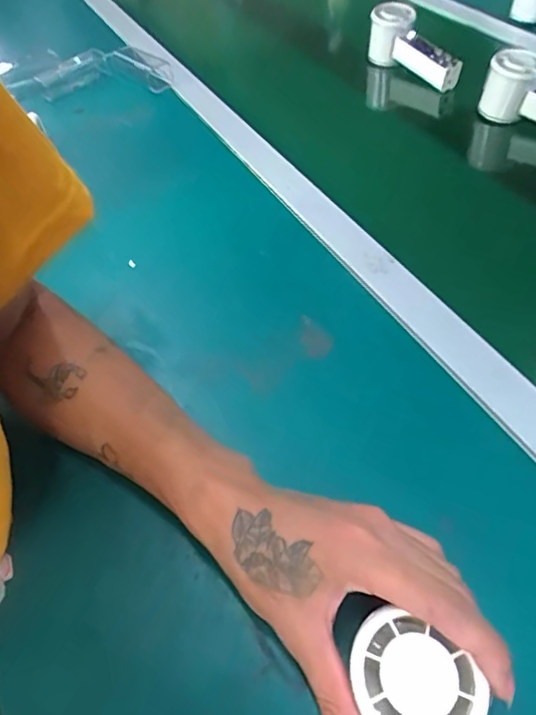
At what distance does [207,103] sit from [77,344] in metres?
0.496

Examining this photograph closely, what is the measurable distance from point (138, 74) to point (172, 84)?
0.216 feet

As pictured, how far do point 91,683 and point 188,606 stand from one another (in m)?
0.064

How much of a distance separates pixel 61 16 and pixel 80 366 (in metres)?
1.278

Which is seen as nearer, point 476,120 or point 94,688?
point 94,688

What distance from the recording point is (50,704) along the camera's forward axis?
0.277 m

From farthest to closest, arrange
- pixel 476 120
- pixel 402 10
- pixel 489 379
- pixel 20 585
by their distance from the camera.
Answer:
pixel 402 10, pixel 476 120, pixel 489 379, pixel 20 585

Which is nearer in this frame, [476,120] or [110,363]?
[110,363]

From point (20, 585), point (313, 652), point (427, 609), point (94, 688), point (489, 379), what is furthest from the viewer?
point (489, 379)

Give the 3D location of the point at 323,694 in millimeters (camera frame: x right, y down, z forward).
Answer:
(25, 153, 233)

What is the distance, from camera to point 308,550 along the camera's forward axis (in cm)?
23.9

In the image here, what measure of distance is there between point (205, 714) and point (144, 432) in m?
0.154

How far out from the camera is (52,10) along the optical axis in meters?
1.230

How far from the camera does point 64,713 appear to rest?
0.274m

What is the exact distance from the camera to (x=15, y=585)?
0.316 metres

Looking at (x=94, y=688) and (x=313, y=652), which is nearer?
(x=313, y=652)

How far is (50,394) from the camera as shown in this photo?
0.332 m

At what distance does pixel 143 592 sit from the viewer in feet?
1.012

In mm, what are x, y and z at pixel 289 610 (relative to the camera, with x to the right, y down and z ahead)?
(10, 122, 246)

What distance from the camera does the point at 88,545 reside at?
32.4 cm

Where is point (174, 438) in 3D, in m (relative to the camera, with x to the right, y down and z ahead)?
(-0.056, 0.048, 0.300)

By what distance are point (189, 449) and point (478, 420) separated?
0.204 m

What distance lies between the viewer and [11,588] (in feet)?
1.033
